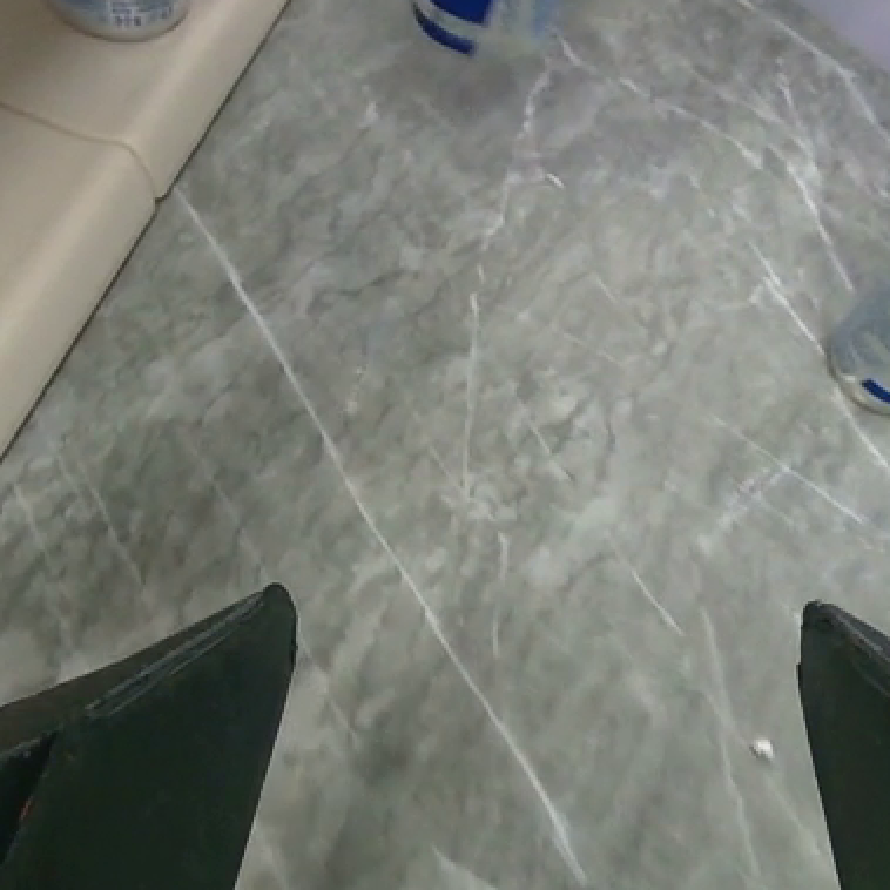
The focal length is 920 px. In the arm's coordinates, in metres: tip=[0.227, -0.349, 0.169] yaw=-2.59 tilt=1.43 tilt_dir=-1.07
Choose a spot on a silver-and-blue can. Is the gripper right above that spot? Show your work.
Silver-and-blue can: pixel (470, 12)
Going straight down, the gripper lands at: (387, 815)
Offset right in the picture ≈ -0.019 m (measured parallel to the ground, though from here the point appears right of the landing spot)
Offset up in the picture ≈ 0.243 m
Picture right, in the arm's axes = (cos(yaw), sin(yaw)) = (cos(-2.59), sin(-2.59)) = (-0.852, -0.524)
Picture up, in the arm's axes = (-sin(yaw), cos(yaw)) = (0.524, -0.852)
Move = offset right · picture right + offset up · picture up = -0.019 · (-0.852, -0.524) + 0.243 · (0.524, -0.852) = (0.144, -0.197) m
Target = tip + move = (0.227, -0.349) + (0.144, -0.197) = (0.371, -0.546) m
Distance to move = √(0.144² + (-0.197)²) = 0.244 m
Lined up (within 0.02 m)? 0.244 ≥ 0.02, so no
